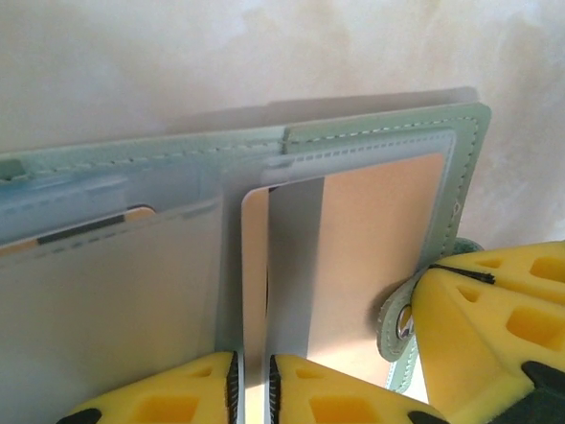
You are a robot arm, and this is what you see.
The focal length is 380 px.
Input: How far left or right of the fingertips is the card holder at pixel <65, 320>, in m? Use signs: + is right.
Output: -0.035
